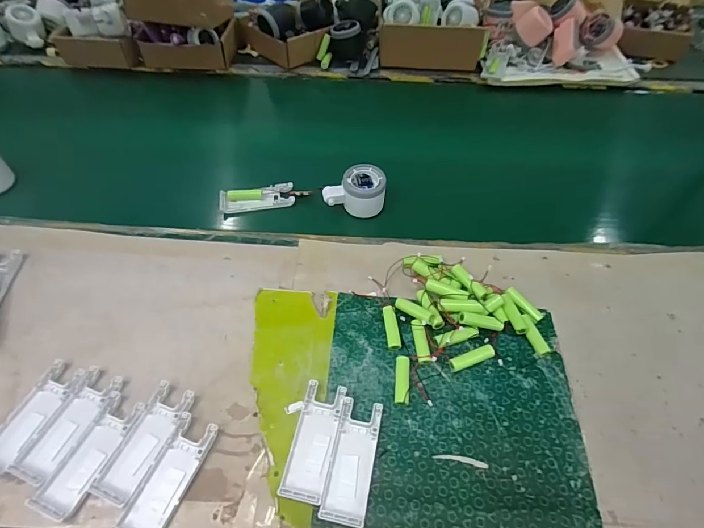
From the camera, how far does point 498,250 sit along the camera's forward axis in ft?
1.717

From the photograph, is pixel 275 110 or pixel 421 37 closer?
pixel 421 37

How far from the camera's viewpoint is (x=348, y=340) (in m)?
0.450

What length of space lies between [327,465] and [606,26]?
0.911 metres

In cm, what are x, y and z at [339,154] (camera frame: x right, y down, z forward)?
(-3.3, -29.4, 108.6)

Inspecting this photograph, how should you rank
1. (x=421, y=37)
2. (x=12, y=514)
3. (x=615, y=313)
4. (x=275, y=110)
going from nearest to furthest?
(x=12, y=514)
(x=615, y=313)
(x=421, y=37)
(x=275, y=110)

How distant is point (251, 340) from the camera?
450mm

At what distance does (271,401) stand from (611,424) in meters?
0.337

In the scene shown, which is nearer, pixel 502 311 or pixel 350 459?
pixel 350 459

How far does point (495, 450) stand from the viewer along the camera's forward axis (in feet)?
1.266

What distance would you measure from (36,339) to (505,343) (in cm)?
51.7

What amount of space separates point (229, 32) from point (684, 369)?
0.872 meters

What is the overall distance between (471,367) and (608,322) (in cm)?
17.7

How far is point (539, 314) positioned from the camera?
46.0 centimetres

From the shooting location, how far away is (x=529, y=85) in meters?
0.769

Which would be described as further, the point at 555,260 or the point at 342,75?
the point at 342,75

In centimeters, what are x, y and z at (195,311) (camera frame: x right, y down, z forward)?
(-18.2, 5.5, 47.0)

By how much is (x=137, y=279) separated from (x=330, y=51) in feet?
1.908

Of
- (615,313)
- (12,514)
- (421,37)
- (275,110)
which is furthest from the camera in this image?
(275,110)

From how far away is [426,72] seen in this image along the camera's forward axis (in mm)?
791

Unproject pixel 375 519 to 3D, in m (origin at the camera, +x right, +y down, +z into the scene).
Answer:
(0.020, 0.220, 0.349)

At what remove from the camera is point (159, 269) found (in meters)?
0.504

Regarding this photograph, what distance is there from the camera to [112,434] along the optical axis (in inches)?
15.17
